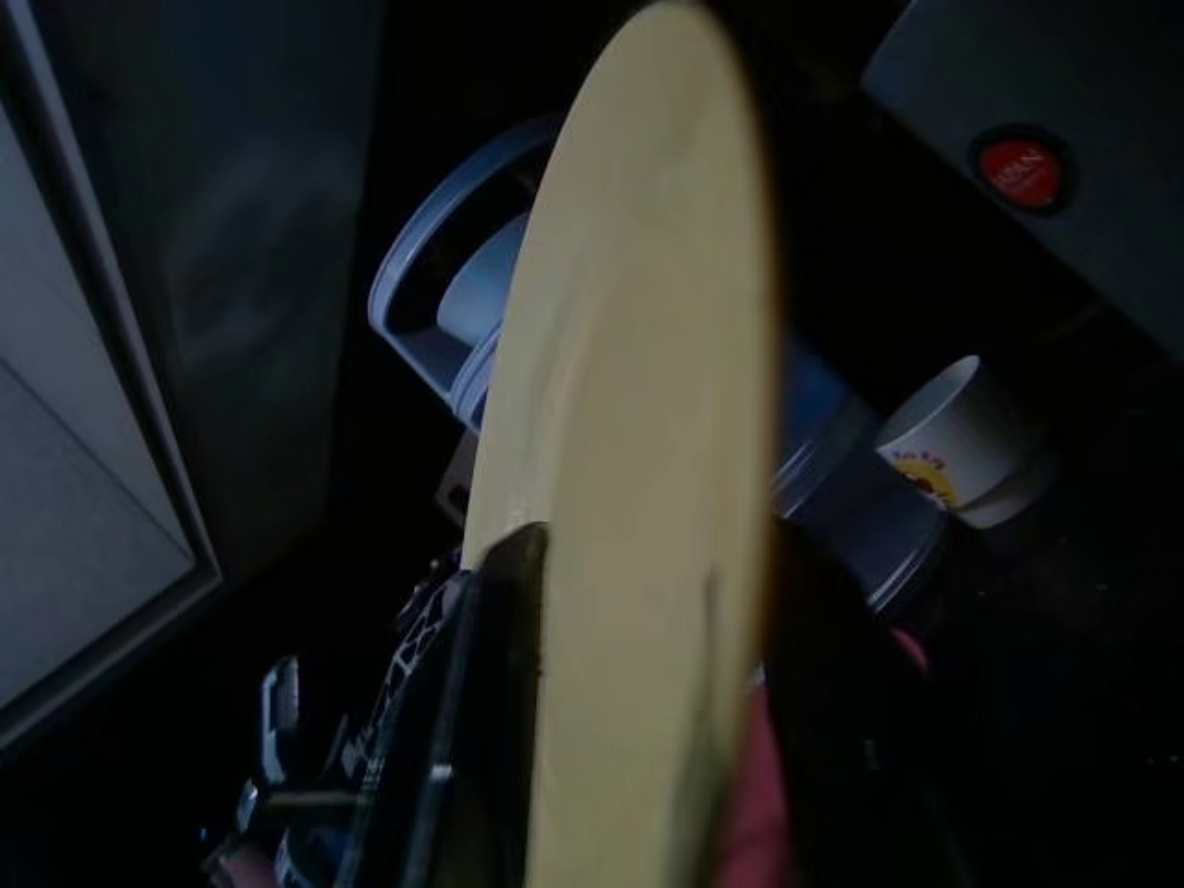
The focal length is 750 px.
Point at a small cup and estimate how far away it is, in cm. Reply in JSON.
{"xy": [959, 439], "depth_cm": 44.0}
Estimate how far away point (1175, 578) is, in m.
0.308
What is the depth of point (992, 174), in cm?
31.4
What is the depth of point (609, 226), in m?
0.190
